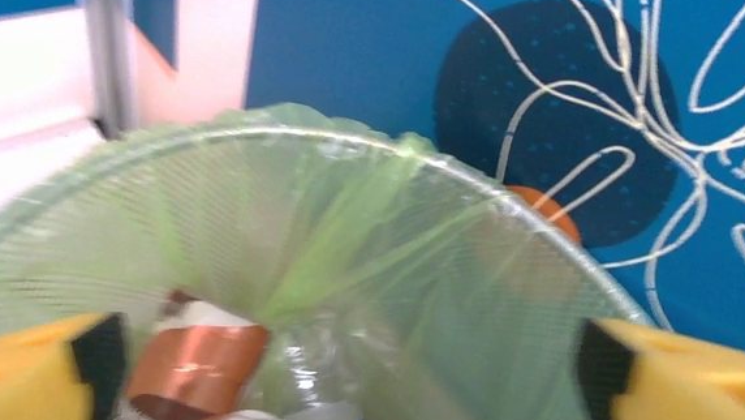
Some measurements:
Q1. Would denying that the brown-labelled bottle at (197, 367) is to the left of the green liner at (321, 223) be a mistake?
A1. yes

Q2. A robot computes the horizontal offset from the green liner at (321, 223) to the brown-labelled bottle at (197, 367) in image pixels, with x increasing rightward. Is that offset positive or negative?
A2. negative

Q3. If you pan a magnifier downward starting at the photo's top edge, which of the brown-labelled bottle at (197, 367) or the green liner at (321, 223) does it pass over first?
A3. the green liner

